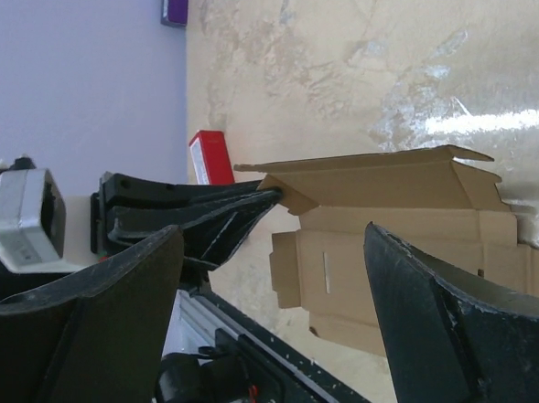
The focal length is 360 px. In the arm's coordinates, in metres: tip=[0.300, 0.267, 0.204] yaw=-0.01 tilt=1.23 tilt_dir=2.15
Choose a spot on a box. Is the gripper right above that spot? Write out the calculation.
Box: pixel (439, 202)
Where the gripper would land: (492, 218)
Offset right in the image ~ -0.022 m
Offset up in the image ~ 0.011 m
Image right, in the arm's axes = (cos(yaw), sin(yaw)) = (cos(-0.01), sin(-0.01)) = (1.000, -0.010)
Image up, in the arm's axes = (-sin(yaw), cos(yaw)) = (0.010, 1.000)
Move = offset right * image right + offset up * image up = -0.022 * (1.000, -0.010) + 0.011 * (0.010, 1.000) = (-0.022, 0.011) m
Target = tip + move = (0.300, 0.267) + (-0.022, 0.011) = (0.278, 0.278) m
Length of the move = sqrt((-0.022)**2 + 0.011**2) = 0.025 m
Lined up (within 0.02 m)? 0.025 >= 0.02, so no
